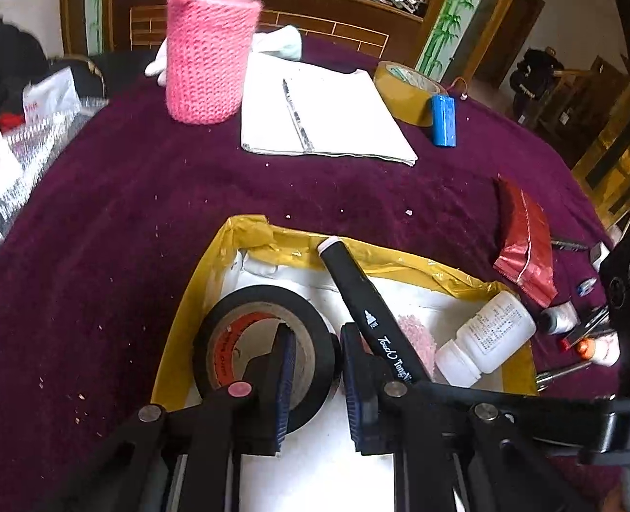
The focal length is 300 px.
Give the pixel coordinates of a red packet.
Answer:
(526, 247)

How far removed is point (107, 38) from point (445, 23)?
1408mm

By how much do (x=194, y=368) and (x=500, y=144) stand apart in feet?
1.808

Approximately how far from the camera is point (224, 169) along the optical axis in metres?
0.221

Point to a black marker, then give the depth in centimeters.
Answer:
[361, 295], 12.3 centimeters

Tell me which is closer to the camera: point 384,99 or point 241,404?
point 241,404

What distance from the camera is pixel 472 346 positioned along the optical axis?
0.455 ft

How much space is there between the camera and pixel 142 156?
0.682ft

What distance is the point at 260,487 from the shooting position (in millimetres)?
107

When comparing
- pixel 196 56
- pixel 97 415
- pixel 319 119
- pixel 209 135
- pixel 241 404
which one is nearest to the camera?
pixel 241 404

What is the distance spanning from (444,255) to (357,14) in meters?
0.988

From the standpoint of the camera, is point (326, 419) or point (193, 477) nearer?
point (193, 477)

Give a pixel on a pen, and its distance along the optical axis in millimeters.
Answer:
(295, 118), 268 millimeters

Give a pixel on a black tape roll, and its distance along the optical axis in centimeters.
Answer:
(234, 319), 11.9 centimeters

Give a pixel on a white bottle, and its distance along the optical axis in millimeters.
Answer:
(485, 333), 136 millimeters

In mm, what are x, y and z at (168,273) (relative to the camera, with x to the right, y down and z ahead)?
(-87, 11, 164)

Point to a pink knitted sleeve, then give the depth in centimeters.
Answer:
[207, 62], 19.5 centimeters

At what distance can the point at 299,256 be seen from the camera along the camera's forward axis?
6.16 inches

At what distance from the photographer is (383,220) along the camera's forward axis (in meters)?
0.234

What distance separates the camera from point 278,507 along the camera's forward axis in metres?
0.104

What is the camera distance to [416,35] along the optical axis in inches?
33.11

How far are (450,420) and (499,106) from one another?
431.1 centimetres

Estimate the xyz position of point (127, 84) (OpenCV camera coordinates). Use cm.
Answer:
(-22.2, -20.2, 26.0)
